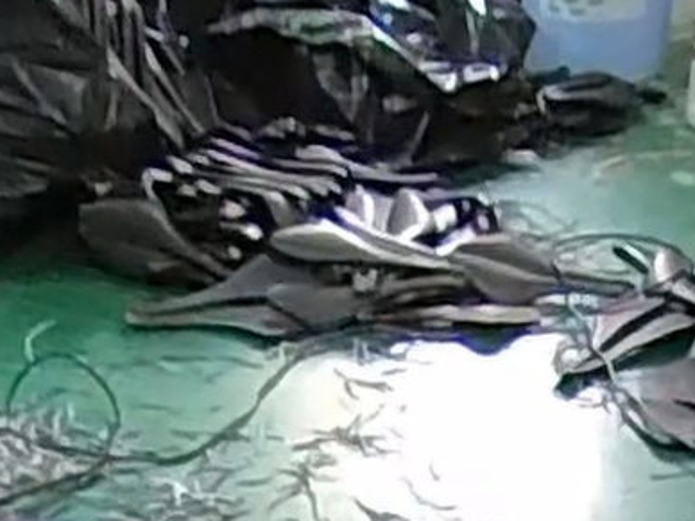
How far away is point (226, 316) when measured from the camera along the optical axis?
1546 mm

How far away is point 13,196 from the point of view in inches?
62.95

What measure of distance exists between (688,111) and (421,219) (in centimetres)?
62.7

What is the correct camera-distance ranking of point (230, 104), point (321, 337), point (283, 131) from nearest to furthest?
point (321, 337), point (283, 131), point (230, 104)

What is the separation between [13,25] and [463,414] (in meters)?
0.679

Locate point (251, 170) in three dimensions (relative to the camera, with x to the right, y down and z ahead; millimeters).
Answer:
(-113, -107, 1619)

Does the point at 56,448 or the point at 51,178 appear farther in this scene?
the point at 51,178

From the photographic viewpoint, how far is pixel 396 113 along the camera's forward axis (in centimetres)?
193.2

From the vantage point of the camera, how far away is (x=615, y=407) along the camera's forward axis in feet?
4.560

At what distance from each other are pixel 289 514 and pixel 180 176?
20.50 inches

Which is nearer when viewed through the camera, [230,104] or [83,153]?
[83,153]

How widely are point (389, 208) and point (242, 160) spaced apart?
192 mm

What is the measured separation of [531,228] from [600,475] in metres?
0.568

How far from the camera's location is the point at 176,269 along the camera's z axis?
1598 millimetres

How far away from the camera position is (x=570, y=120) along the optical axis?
2124 mm

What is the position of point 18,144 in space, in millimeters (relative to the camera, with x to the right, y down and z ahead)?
(-374, -133, 1586)

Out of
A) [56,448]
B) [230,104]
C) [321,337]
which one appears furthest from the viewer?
[230,104]

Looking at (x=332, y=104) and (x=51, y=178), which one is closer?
(x=51, y=178)

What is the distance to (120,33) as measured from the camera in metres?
1.743

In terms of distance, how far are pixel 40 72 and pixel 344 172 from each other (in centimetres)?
39.9

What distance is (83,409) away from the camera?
1389mm

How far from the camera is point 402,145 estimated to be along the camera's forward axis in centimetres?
194.4

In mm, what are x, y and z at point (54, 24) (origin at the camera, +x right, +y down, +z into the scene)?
(-322, -262, 1534)
